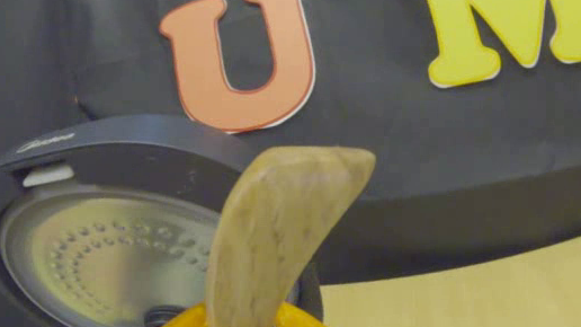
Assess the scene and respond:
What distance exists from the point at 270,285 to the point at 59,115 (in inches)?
35.00

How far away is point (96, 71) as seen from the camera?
2.589ft

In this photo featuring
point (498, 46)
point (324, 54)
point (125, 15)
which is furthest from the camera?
point (125, 15)

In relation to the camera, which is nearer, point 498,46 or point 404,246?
point 498,46

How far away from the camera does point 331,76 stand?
615 mm

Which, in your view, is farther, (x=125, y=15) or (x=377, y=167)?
(x=125, y=15)

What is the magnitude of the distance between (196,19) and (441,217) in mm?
628

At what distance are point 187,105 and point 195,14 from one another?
21.8 centimetres

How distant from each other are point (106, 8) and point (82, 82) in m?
0.22

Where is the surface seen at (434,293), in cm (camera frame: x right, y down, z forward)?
(23.9, 23.4, 53.4)

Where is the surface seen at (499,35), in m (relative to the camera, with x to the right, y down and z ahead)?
(0.336, -0.221, 0.485)

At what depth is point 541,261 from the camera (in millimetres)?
503

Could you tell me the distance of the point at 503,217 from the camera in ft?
1.83

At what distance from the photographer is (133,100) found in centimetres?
77.5

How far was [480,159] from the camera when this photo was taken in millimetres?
548

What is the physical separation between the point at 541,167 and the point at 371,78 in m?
0.34

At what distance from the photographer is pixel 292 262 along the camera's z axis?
0.294 feet

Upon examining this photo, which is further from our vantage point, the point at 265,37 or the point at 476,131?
the point at 265,37

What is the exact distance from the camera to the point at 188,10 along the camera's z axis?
68.5 cm

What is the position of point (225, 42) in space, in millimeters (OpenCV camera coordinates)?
(-119, -267, 675)

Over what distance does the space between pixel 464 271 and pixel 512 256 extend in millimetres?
97

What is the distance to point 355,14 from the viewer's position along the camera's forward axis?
0.57 m

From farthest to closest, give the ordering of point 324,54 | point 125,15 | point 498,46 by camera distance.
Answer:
point 125,15, point 324,54, point 498,46
